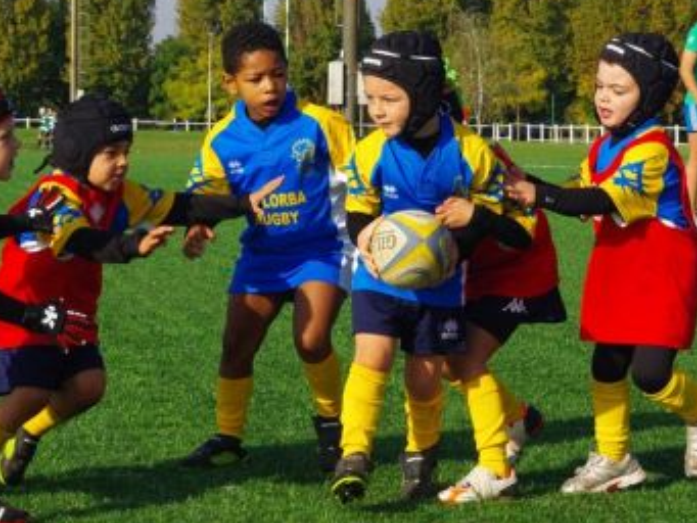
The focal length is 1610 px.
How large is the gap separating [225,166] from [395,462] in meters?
1.39

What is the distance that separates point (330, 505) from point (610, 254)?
1.39 m

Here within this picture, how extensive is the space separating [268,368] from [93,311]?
2635 mm

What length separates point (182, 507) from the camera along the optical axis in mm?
5744

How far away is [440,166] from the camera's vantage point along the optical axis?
577cm

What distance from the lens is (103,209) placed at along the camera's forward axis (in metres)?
6.00

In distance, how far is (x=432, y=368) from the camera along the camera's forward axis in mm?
5905

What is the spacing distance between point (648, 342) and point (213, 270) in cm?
800

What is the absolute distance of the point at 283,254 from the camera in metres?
6.54

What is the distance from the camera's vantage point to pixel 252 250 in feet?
21.6

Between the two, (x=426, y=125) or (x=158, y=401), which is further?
(x=158, y=401)

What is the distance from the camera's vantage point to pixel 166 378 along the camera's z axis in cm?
842

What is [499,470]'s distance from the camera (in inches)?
230

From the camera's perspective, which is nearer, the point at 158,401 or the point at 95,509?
the point at 95,509

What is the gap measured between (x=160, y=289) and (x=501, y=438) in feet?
22.1

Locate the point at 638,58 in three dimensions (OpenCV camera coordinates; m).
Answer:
(1.05, -0.74, 5.82)

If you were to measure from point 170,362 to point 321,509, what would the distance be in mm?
3376

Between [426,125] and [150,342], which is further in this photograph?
[150,342]

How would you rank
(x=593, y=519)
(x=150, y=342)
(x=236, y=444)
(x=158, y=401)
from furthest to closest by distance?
(x=150, y=342)
(x=158, y=401)
(x=236, y=444)
(x=593, y=519)

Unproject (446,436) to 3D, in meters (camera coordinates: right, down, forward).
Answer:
(0.43, 0.76, 7.01)

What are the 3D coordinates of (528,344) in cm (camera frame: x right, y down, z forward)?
(106, 49, 950)

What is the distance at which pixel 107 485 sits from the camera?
6.12 meters

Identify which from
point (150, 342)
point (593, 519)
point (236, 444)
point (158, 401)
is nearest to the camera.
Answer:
point (593, 519)
